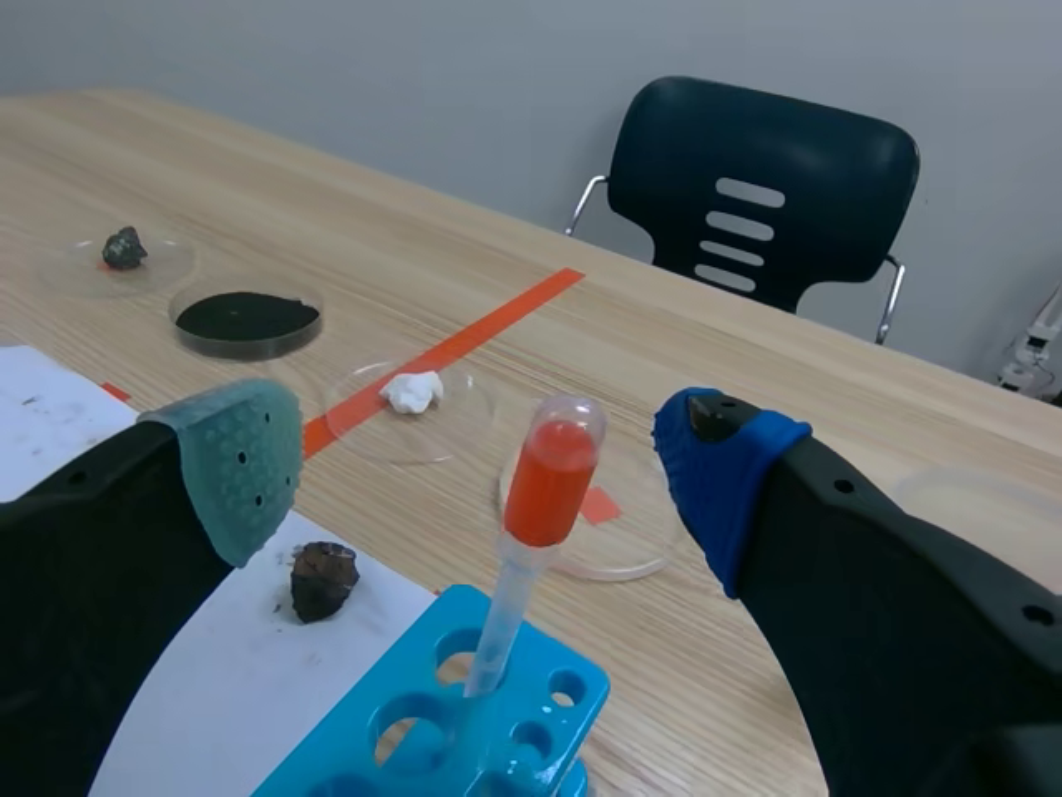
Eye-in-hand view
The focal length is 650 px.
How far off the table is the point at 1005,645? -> 0.17 meters
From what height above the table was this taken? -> 0.22 meters
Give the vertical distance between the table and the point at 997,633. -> 0.17 meters
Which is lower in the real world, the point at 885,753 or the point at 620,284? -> the point at 620,284
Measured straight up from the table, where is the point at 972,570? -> 0.17 meters
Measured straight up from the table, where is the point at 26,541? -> 0.16 meters
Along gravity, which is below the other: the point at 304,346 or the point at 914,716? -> the point at 304,346
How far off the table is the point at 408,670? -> 0.07 meters
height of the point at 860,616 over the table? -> 0.16 meters
